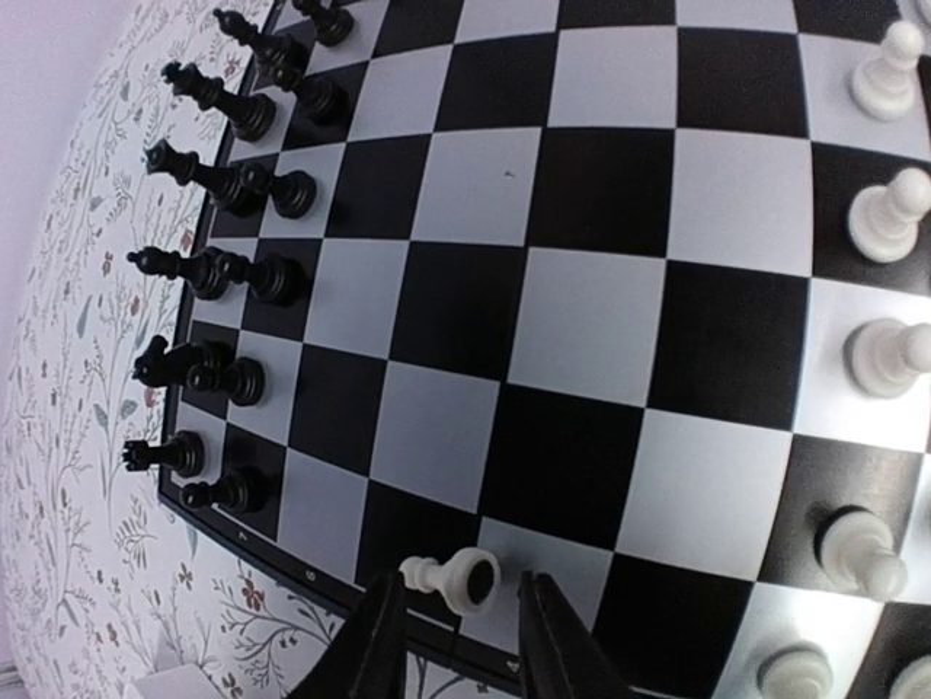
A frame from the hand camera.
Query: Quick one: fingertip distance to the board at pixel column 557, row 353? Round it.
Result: 2 in.
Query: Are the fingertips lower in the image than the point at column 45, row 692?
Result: No.
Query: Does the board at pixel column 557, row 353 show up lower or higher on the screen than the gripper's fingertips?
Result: Higher.
